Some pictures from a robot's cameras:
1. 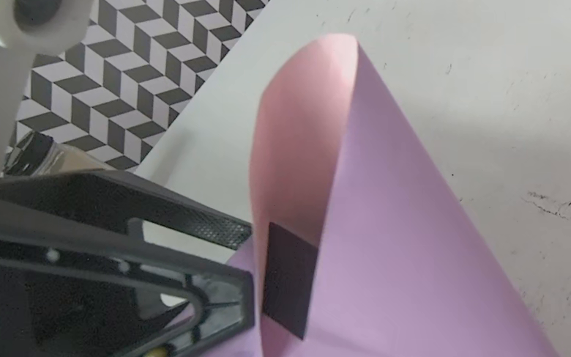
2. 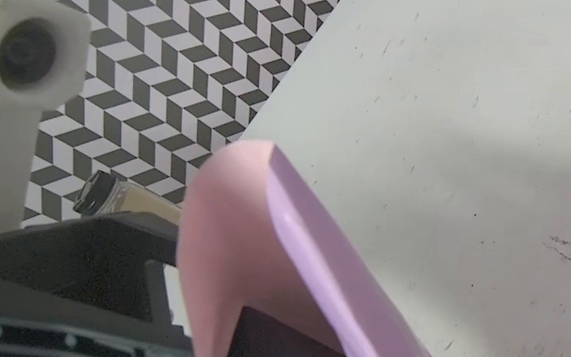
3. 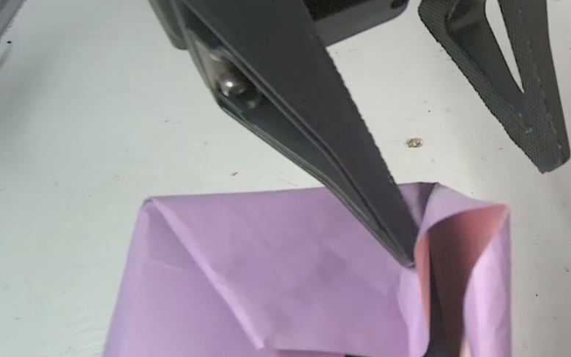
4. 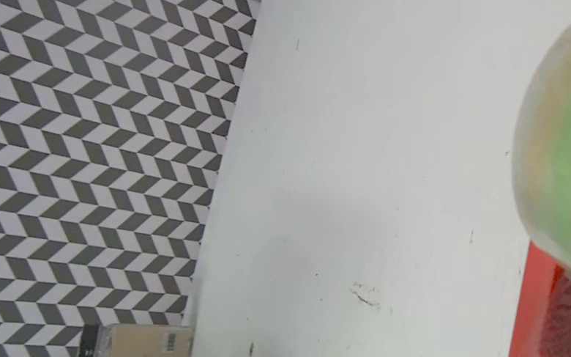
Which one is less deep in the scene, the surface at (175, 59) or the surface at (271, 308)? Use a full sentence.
Of the surface at (175, 59) and the surface at (271, 308), the shallower in depth is the surface at (271, 308).

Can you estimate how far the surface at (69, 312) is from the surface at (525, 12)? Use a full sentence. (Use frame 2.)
The distance separating the surface at (525, 12) and the surface at (69, 312) is roughly 35.1 cm.

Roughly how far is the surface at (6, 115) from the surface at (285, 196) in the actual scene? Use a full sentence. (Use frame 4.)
A straight line from the surface at (6, 115) to the surface at (285, 196) would be 43.5 cm long.

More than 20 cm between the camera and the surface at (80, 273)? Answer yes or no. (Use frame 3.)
Yes.

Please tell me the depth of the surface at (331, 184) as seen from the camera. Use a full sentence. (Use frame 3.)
From where the picture was taken, the surface at (331, 184) is about 11.5 cm away.

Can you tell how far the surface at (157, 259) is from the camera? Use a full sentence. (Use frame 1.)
Measured from the camera, the surface at (157, 259) is 15.4 cm away.

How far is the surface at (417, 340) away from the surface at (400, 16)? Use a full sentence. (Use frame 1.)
The vector from the surface at (417, 340) to the surface at (400, 16) has a length of 41.3 cm.

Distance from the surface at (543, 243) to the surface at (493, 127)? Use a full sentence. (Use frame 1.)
The real-world distance between the surface at (493, 127) and the surface at (543, 243) is approximately 9.4 cm.

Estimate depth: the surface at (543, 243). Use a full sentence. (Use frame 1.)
The camera's distance to the surface at (543, 243) comes out to 23.1 cm.

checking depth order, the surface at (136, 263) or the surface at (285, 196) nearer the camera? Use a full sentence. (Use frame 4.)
Checking the surface at (136, 263) against the surface at (285, 196), the one with less depth is the surface at (285, 196).

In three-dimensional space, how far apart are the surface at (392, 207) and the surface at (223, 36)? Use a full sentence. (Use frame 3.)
The segment joining the surface at (392, 207) and the surface at (223, 36) has a length of 4.8 cm.

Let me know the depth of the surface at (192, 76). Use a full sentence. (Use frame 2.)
The surface at (192, 76) has a depth from the camera of 70.4 cm.

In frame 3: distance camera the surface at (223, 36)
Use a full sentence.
The surface at (223, 36) lies at roughly 11.2 cm from the camera.

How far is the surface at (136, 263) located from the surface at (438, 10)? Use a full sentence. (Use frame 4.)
In the real scene, the surface at (136, 263) and the surface at (438, 10) are separated by 64.0 cm, point to point.

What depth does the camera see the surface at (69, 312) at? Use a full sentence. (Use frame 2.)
Looking through the camera, the surface at (69, 312) is about 15.0 cm away.

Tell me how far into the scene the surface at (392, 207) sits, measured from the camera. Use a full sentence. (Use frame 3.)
In camera coordinates, the surface at (392, 207) has a depth of 10.9 cm.

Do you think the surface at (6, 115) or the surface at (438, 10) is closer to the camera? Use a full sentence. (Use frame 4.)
Comparing how far the surface at (6, 115) and the surface at (438, 10) are from the camera, the nearer is the surface at (438, 10).

